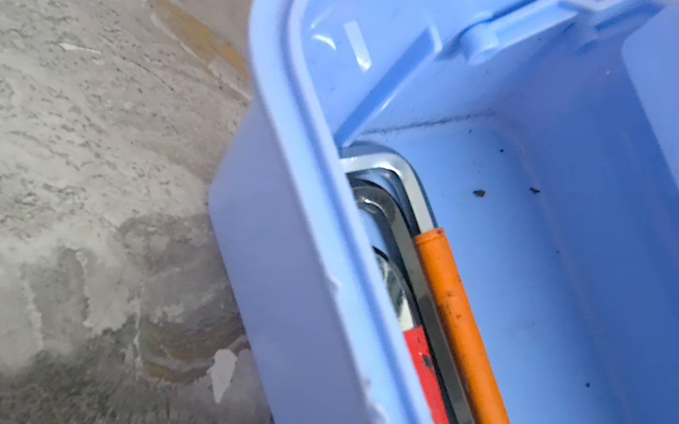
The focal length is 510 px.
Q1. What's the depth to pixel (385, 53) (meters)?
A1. 0.138 m

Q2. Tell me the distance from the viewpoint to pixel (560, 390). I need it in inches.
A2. 7.1 in

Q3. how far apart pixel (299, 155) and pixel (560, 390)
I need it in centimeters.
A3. 14.4 cm

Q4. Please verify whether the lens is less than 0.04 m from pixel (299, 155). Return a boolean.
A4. false

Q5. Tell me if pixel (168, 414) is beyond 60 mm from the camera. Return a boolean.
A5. true

